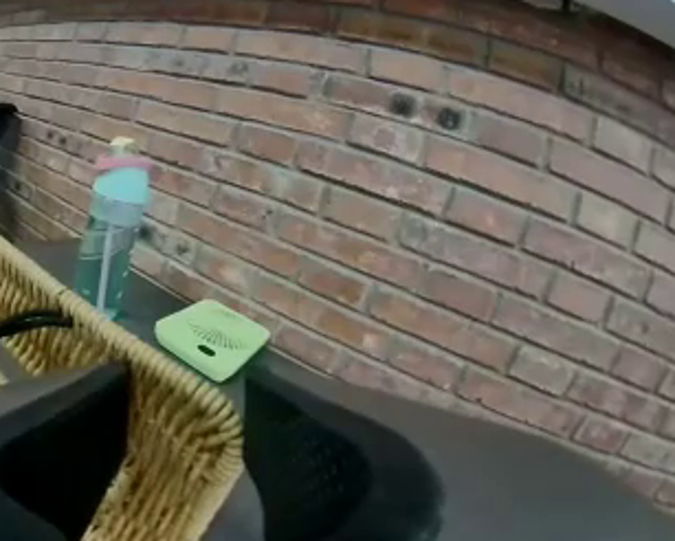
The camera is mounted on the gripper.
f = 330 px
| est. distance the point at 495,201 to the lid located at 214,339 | 0.45 m |
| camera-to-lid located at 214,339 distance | 0.46 m |
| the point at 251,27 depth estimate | 0.49 m |
